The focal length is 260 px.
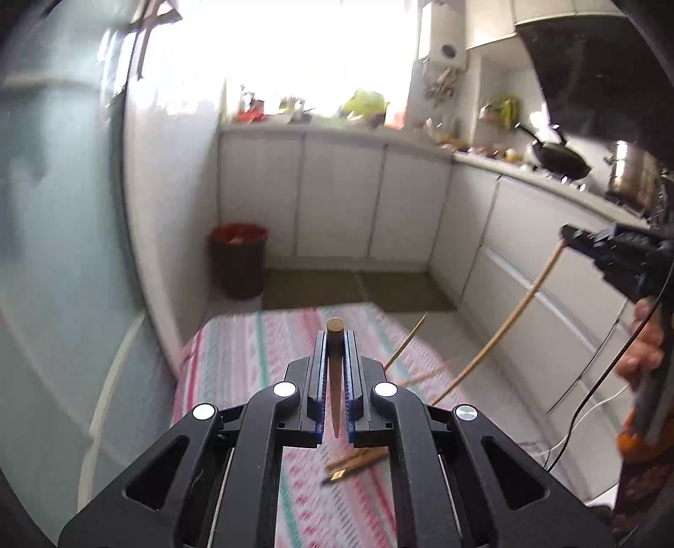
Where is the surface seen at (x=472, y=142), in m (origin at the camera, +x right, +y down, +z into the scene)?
(0.902, -0.889, 1.389)

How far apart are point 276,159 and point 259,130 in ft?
0.57

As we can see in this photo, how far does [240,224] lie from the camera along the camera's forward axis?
120.3cm

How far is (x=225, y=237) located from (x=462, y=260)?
117.0cm

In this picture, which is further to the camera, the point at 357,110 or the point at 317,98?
the point at 317,98

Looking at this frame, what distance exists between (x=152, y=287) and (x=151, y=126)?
0.40 meters

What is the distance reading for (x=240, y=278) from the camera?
1099 mm

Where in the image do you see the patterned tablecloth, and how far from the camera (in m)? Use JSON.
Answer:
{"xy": [253, 358], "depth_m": 0.548}

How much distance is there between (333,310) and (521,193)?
33.10 inches

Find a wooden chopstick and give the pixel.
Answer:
(335, 371)

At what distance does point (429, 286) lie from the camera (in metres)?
1.46

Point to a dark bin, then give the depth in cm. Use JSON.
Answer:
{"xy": [239, 261], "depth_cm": 105.0}

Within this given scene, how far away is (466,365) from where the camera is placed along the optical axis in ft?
3.06

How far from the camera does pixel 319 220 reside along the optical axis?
1.30 m

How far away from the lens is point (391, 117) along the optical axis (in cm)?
157.9

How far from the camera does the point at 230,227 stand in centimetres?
116.6

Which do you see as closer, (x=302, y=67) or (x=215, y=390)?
(x=215, y=390)

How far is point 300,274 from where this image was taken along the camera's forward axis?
140.7cm

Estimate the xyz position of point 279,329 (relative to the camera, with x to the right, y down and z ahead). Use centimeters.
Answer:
(-14.7, 13.6, 63.8)

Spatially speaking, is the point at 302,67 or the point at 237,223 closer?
the point at 237,223
